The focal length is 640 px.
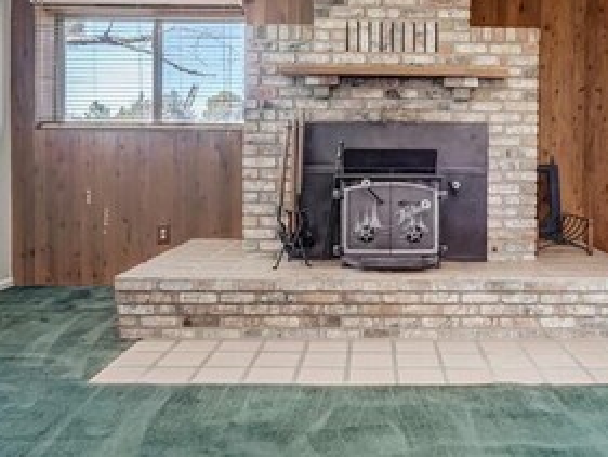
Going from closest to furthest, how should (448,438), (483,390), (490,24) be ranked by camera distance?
(448,438)
(483,390)
(490,24)

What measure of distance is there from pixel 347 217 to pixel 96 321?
62.9 inches

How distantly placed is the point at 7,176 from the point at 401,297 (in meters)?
3.21

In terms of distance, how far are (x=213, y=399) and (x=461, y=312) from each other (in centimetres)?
140

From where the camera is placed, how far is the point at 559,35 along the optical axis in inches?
182

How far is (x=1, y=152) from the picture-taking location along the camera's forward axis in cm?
498

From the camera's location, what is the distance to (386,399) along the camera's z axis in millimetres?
2646

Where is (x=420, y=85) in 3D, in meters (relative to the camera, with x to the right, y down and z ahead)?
(0.72, -0.87, 3.77)

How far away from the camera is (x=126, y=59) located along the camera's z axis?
195 inches

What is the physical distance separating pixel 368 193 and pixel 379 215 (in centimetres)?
14

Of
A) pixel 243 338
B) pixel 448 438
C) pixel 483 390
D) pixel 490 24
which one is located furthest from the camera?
pixel 490 24

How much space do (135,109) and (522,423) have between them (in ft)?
12.1

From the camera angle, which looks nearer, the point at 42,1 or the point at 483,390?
the point at 483,390

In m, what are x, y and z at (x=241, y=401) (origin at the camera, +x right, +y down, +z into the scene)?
(-0.23, 0.68, 2.71)

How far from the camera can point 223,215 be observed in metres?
4.96

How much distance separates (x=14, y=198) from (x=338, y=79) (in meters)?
2.73

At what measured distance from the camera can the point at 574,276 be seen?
3.38 m

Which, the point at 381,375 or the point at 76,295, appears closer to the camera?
the point at 381,375

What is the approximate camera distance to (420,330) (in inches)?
136

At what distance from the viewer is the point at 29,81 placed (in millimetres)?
4981

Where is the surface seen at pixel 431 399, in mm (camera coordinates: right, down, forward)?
(529, 681, 2620)

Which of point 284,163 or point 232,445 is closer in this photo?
point 232,445

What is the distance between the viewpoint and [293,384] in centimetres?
286
